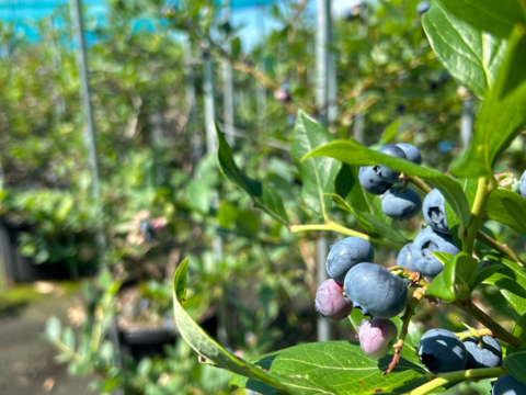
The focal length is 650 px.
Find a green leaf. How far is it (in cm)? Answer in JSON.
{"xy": [400, 166], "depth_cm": 13.9}
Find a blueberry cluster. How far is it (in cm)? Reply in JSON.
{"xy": [363, 294], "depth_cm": 16.1}
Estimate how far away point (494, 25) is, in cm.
12.6
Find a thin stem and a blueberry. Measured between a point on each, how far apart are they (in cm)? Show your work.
Thin stem: pixel (344, 232), depth ≈ 21.0 cm
Blueberry: pixel (376, 291), depth ≈ 15.8 cm
Offset in the image plane ≈ 1.2 cm
Depth offset = 21.0 - 15.8 = 5.2 cm
Total distance = √(offset in the image plane² + depth offset²) = √(1.2² + 5.2²) = 5.3 cm
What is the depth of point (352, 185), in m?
0.213
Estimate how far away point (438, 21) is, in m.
0.171
